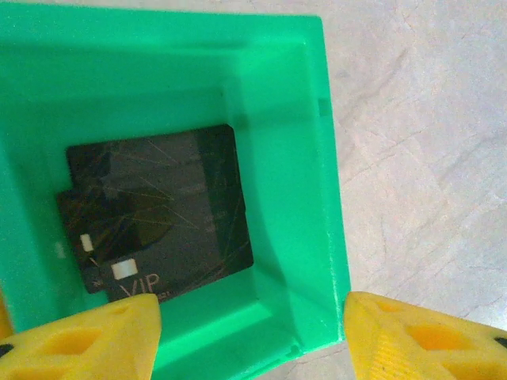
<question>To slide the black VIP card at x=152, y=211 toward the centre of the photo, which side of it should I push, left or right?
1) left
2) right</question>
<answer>1</answer>
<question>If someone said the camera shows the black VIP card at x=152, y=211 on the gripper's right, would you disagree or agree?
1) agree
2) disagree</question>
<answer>2</answer>
